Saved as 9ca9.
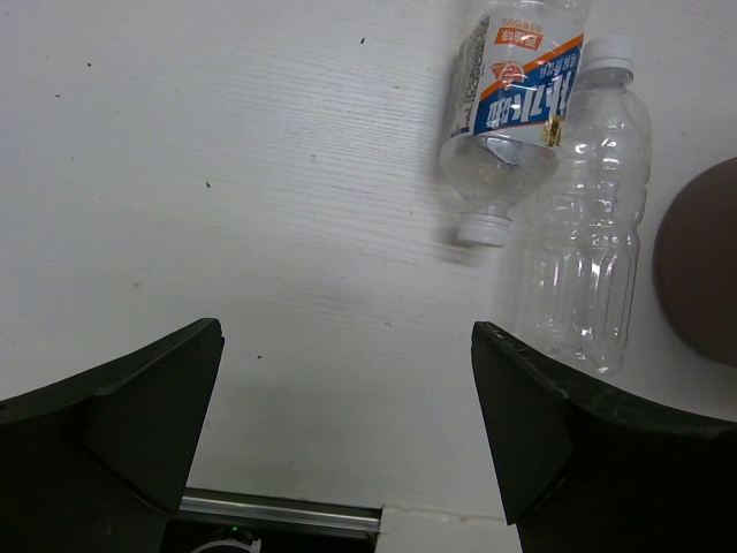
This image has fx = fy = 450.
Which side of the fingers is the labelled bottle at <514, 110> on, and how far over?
3.5in to the right
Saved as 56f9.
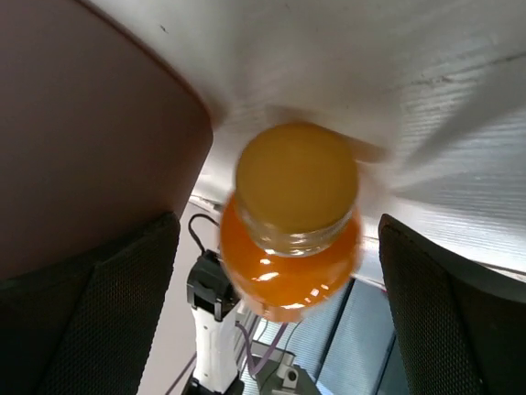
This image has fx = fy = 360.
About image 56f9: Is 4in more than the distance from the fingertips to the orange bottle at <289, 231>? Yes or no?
yes
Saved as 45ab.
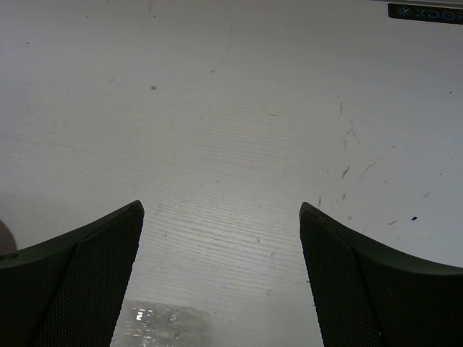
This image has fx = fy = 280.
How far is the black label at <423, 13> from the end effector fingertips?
17.0in
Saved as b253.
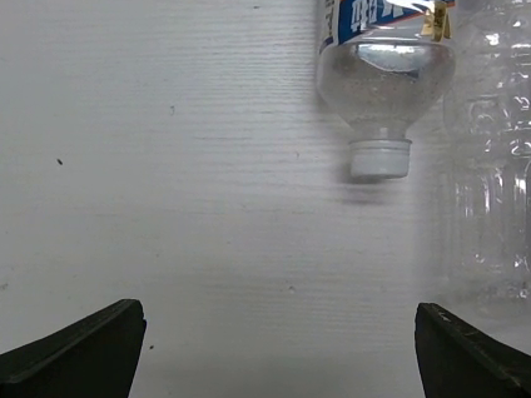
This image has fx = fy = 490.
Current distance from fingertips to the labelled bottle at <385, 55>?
5.4in
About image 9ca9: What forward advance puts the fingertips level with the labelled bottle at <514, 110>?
5.9in
